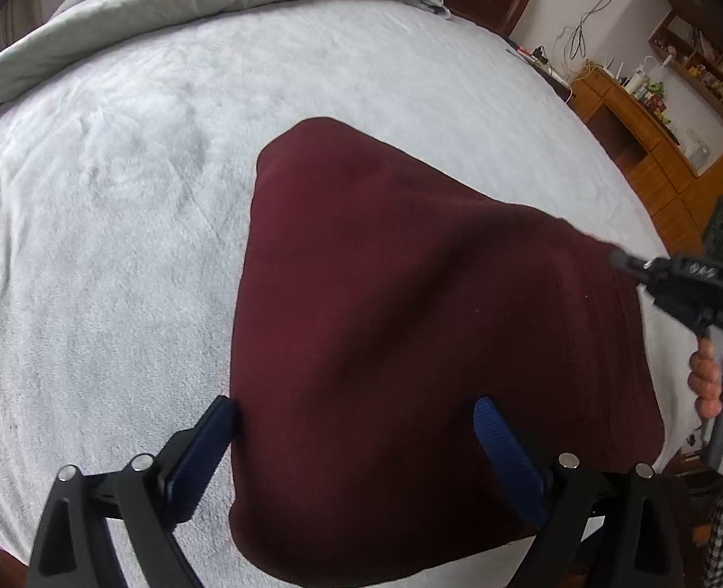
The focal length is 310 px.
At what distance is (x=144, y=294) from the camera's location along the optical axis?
0.484 ft

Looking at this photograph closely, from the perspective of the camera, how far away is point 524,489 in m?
0.064

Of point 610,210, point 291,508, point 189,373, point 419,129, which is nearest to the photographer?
point 291,508

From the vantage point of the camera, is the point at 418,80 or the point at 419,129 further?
the point at 418,80

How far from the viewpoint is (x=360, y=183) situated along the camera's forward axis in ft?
0.484

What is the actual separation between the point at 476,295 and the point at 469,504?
0.097m

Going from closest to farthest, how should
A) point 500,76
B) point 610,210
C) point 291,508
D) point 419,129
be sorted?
1. point 291,508
2. point 419,129
3. point 610,210
4. point 500,76

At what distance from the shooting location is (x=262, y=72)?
0.299 m

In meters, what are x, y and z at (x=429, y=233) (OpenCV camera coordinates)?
(0.032, -0.028, 0.140)

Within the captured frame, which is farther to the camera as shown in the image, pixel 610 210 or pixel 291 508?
pixel 610 210

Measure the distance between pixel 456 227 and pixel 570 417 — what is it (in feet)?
0.384

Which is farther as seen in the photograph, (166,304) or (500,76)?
(500,76)

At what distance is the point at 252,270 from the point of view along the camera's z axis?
14.9 cm

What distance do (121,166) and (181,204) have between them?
0.266 feet

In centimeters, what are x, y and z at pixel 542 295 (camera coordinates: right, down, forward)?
(9.8, 0.0, 14.8)

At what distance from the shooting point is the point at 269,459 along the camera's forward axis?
0.348 ft

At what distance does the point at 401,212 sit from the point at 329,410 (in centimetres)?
9.4

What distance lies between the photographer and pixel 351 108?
11.87 inches

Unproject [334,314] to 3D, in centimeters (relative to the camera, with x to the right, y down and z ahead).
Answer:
(-1.1, 0.8, 12.6)

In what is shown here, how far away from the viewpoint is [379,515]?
3.93 inches

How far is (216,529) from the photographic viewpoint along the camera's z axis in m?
0.109

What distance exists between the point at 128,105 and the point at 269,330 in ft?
1.012

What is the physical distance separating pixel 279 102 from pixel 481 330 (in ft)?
0.956
